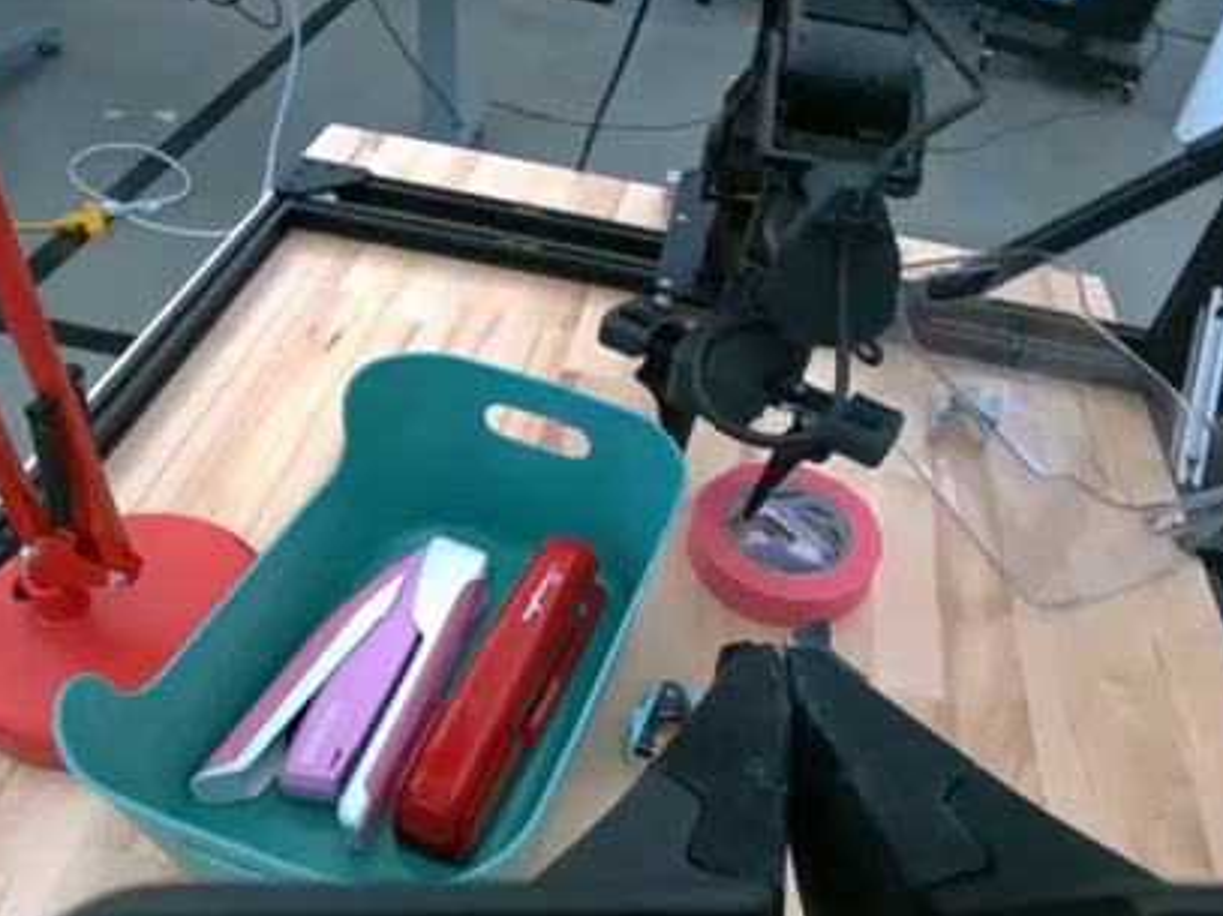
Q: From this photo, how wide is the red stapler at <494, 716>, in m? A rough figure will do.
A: ~0.05 m
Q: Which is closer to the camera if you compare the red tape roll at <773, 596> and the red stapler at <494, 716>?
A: The red stapler
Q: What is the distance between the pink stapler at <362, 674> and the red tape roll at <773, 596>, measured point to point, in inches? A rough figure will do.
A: ~9 in
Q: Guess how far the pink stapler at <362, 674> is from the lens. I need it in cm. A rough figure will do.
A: ~47 cm
